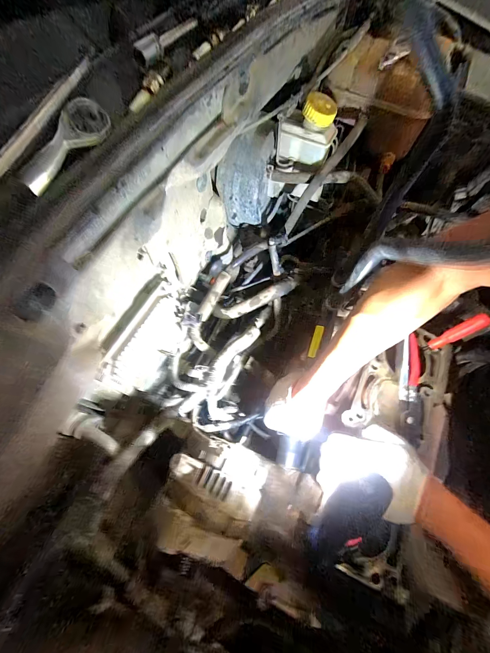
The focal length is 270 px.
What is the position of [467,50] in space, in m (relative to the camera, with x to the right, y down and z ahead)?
(0.483, -0.599, 0.580)

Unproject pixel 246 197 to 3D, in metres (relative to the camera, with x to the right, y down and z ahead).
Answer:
(0.004, -0.251, 0.517)

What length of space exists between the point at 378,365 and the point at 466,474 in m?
0.263

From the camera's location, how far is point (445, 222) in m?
0.536

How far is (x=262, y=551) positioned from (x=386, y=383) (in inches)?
13.04

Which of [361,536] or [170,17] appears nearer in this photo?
[170,17]

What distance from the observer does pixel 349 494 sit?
1.273 feet

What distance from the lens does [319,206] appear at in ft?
2.152

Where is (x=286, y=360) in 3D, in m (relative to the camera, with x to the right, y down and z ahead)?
(0.100, 0.083, 0.645)

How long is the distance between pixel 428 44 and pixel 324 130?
1.331 feet

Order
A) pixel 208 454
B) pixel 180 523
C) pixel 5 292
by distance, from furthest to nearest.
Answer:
pixel 208 454, pixel 180 523, pixel 5 292

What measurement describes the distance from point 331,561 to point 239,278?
0.654 metres

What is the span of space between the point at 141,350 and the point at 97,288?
20.2 cm

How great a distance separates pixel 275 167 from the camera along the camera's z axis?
491 millimetres

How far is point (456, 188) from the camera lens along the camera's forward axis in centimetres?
52.0

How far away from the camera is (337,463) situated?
40.6cm

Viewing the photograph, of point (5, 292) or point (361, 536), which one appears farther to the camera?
point (361, 536)

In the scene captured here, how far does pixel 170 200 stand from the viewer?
362 mm

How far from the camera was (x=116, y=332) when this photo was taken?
1.280ft

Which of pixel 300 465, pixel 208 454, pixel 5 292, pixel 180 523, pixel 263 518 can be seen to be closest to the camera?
pixel 5 292

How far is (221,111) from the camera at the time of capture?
32.3cm

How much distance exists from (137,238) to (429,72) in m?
0.782

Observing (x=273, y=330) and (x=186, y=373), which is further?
(x=273, y=330)
